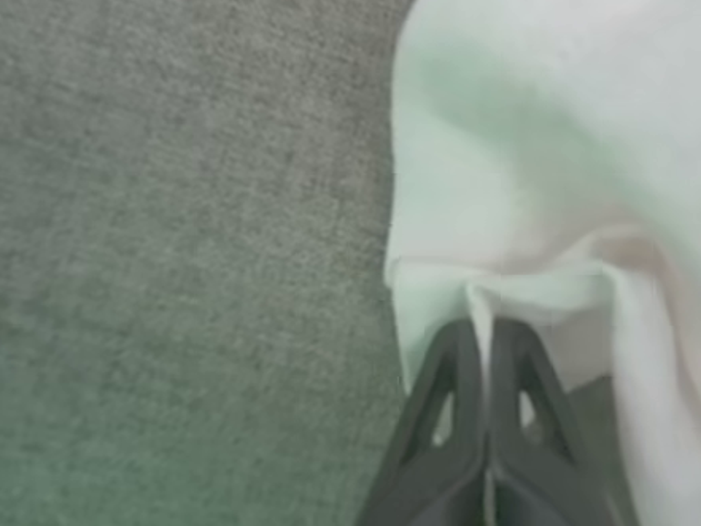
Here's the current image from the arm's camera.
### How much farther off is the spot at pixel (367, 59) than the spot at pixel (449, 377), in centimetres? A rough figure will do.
The spot at pixel (367, 59) is farther from the camera than the spot at pixel (449, 377) by 3 cm.

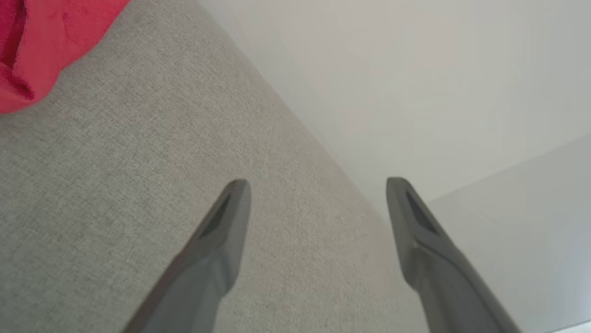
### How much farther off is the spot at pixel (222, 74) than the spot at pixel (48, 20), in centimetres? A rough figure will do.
The spot at pixel (222, 74) is farther from the camera than the spot at pixel (48, 20) by 17 cm.

